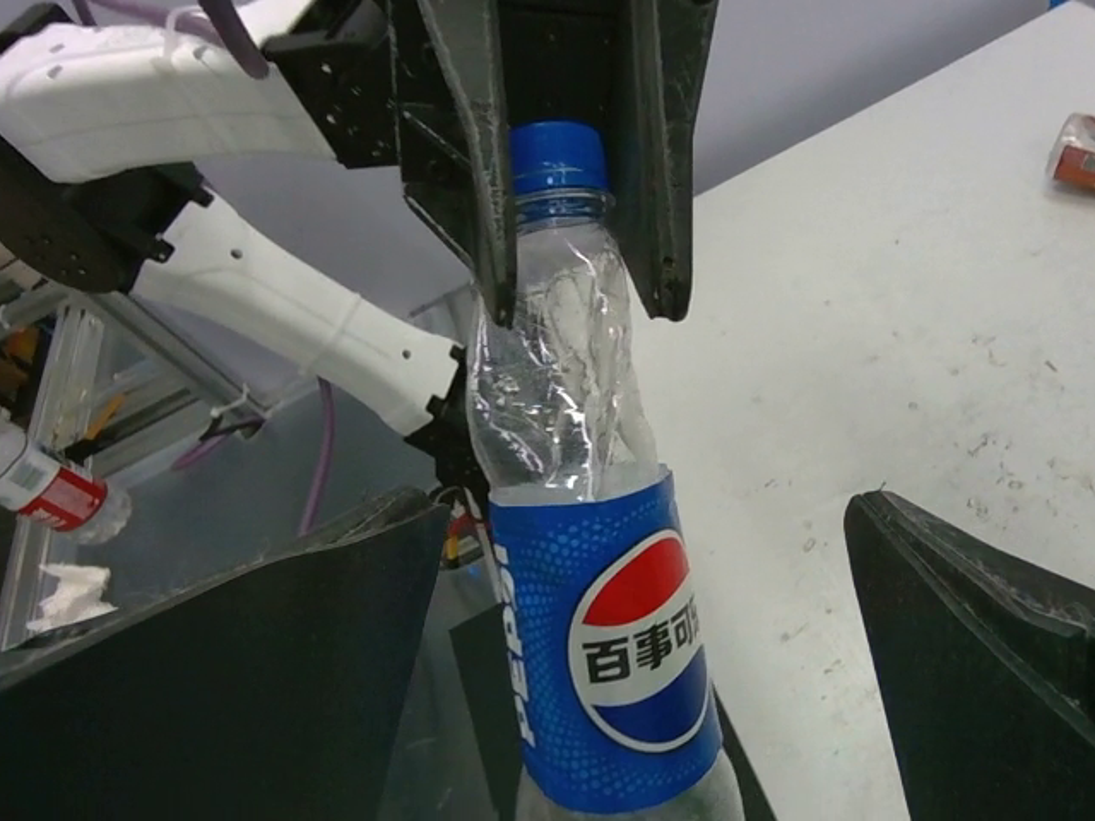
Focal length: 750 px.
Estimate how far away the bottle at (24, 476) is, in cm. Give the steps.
Real size ~ 5.9 cm
Opposite edges: (10, 508), (38, 448)
Size in pixels = sqrt((38 - 10)**2 + (508 - 448)**2) = 66 px
Depth = focal length * real size / size in pixels = 750 * 5.9 / 66 = 67.0 cm
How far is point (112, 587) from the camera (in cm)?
72.2
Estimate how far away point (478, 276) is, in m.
0.17
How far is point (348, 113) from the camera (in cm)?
30.1
